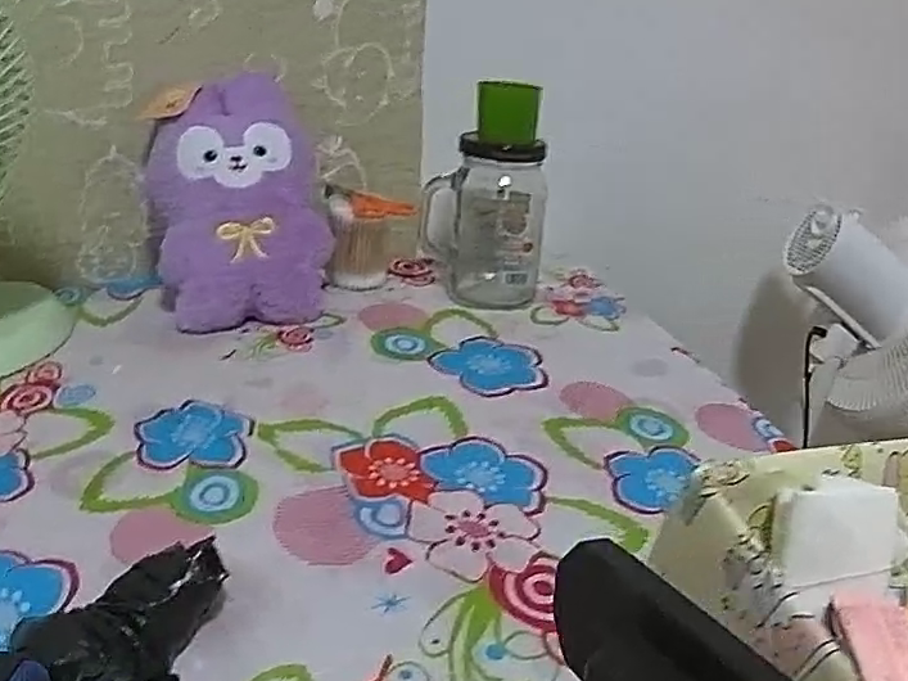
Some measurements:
- Sweeping your eyes left to right across the picture, which one do you see second, the green lid or the purple plush?
- The green lid.
- In a horizontally flipped print of this photo, which half, left or right, should you tell a friend to check for the purple plush?
- Right.
- With a dark bar growing down from the image's top, would the purple plush stay uncovered longer than the green lid?
- Yes.
